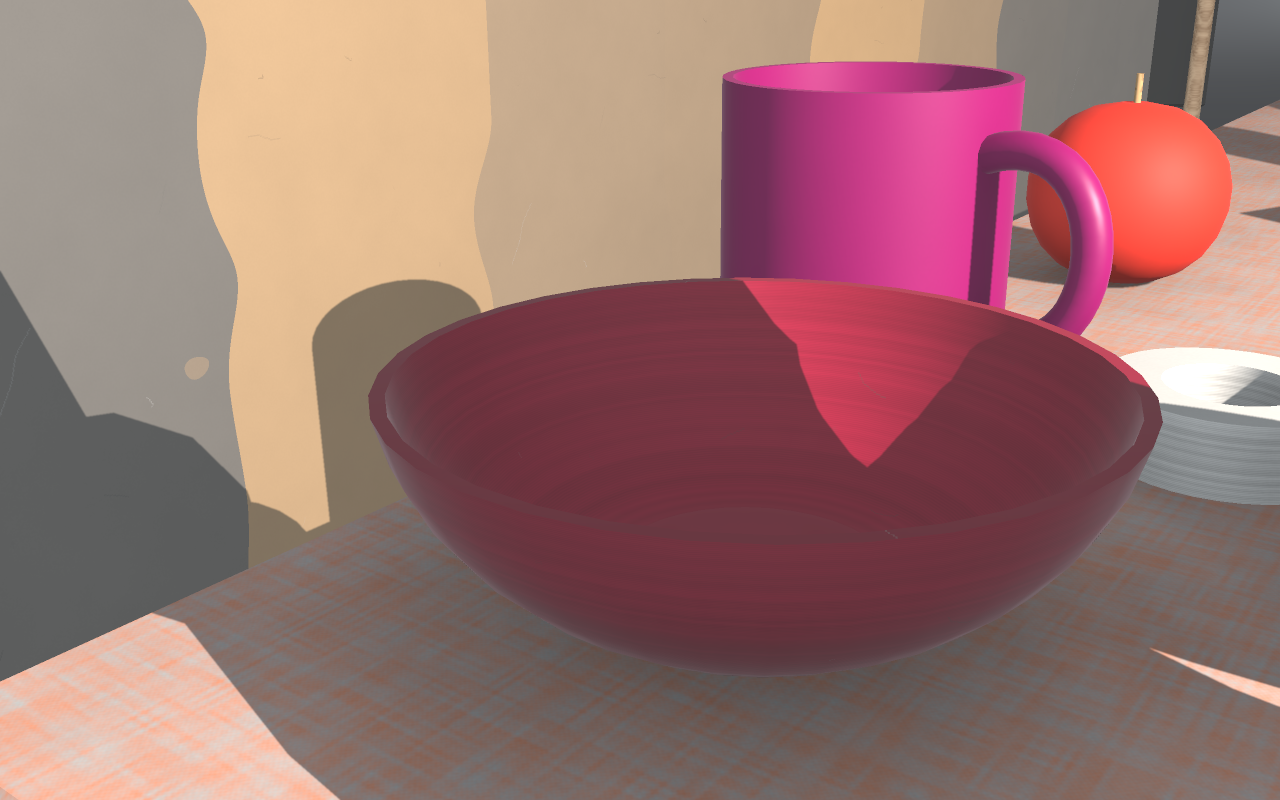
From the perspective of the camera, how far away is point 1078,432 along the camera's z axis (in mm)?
254

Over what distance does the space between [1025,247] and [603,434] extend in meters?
0.298

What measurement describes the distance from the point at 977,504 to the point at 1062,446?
0.022 metres

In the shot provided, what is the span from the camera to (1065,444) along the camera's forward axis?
0.257 m

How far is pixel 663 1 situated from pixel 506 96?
0.452 ft

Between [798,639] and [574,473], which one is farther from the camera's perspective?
[574,473]

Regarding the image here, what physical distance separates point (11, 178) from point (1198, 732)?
413 millimetres

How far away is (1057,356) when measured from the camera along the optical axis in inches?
10.56

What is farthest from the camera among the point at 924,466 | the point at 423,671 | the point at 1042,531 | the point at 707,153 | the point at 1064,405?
the point at 707,153

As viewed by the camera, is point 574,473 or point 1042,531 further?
point 574,473

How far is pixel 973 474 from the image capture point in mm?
275

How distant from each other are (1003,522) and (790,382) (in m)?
0.127

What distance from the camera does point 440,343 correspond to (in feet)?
0.892

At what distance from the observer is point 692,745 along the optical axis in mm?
211

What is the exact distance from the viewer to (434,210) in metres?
0.615

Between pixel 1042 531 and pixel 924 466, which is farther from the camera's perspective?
pixel 924 466

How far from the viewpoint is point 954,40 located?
1038 millimetres

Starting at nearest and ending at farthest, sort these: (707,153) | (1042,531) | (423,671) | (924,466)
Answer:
(1042,531), (423,671), (924,466), (707,153)

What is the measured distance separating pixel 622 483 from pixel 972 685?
0.095 meters

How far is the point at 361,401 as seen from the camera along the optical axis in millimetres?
602

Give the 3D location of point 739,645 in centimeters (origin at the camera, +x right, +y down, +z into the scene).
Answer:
(1.5, 3.7, 19.6)

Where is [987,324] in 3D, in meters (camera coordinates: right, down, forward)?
(0.077, -0.017, 0.286)

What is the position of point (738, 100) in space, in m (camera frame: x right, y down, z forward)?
(0.026, -0.080, 0.344)
